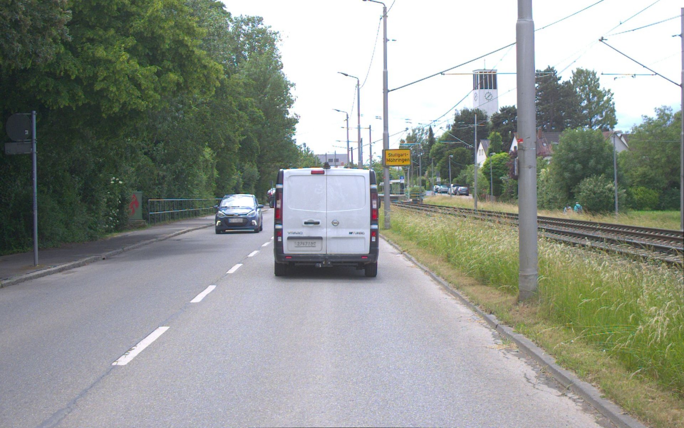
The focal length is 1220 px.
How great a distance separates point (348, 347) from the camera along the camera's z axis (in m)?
12.2

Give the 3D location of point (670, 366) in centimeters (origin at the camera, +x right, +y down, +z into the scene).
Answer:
(255, 120, 940)

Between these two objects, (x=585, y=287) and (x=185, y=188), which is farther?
(x=185, y=188)

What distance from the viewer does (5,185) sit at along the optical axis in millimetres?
33913

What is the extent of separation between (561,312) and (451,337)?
1.29 meters

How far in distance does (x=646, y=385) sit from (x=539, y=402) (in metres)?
0.80

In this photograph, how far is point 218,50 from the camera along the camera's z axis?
39.0m

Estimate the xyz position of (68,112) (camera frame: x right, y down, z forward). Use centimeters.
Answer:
(-742, -264, 3336)

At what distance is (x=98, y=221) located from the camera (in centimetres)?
3990

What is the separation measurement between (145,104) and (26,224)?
6284 mm

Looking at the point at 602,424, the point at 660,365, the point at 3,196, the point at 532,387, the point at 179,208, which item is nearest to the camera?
the point at 602,424

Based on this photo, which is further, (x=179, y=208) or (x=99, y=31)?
(x=179, y=208)

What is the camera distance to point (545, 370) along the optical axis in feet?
35.9

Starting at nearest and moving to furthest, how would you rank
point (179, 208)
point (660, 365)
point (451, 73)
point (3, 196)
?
point (660, 365), point (3, 196), point (451, 73), point (179, 208)

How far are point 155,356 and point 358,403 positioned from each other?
123 inches

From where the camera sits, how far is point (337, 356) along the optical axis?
1163cm

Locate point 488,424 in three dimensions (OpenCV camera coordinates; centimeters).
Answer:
(101, 145, 828)

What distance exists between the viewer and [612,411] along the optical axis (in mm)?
8677

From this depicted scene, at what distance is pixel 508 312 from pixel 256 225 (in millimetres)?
32896

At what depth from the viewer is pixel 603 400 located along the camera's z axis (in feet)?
29.8

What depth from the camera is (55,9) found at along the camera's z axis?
2374 cm

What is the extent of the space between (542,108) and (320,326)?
11.8 ft

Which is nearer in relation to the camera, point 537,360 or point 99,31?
point 537,360
